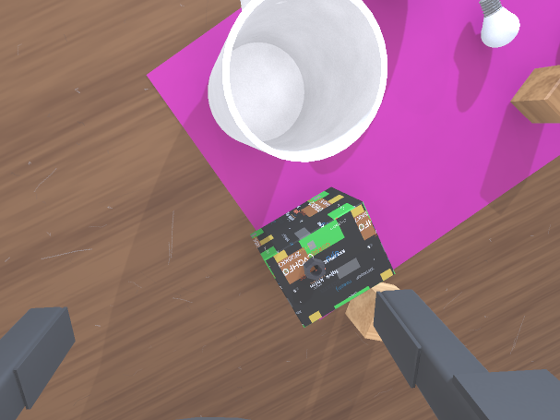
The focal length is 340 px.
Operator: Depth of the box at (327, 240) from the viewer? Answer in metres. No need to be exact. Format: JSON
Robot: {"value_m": 0.24}
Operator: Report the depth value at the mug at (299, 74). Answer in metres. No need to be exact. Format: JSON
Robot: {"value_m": 0.26}
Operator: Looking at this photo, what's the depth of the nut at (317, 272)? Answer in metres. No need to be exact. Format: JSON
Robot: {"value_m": 0.24}
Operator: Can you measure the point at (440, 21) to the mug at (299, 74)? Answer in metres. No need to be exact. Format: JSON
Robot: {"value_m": 0.12}
